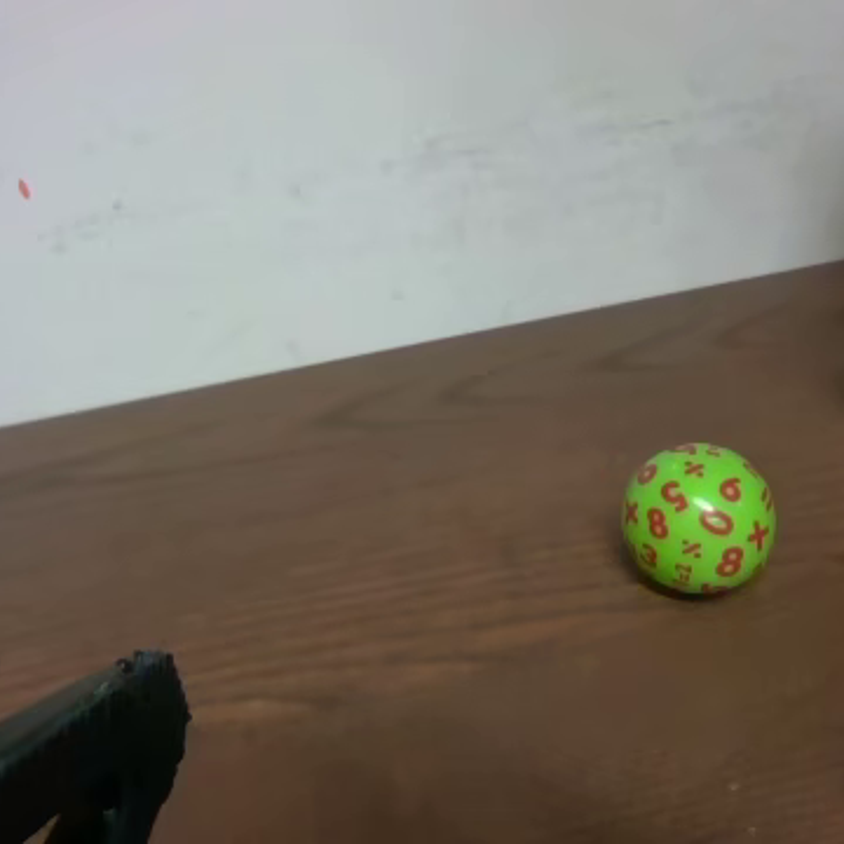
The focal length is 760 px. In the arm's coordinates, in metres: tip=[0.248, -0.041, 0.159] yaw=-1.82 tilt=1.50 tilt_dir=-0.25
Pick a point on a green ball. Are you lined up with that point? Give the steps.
Green ball: at (699, 516)
Spot straight below the gripper: below the image
Offset right in the image ≈ 0.057 m
Offset up in the image ≈ 0.184 m
Image right, in the arm's axes = (cos(yaw), sin(yaw)) = (cos(-1.82), sin(-1.82)) = (-0.247, -0.969)
Image up, in the arm's axes = (-sin(yaw), cos(yaw)) = (0.969, -0.247)
Move = offset right · image right + offset up · image up = 0.057 · (-0.247, -0.969) + 0.184 · (0.969, -0.247) = (0.164, -0.101) m
Goal = tip + move = (0.248, -0.041) + (0.164, -0.101) = (0.412, -0.142) m
Distance to move = √(0.164² + (-0.101)²) = 0.193 m
Lined up (within 0.02 m)? 0.193 ≥ 0.02, so no
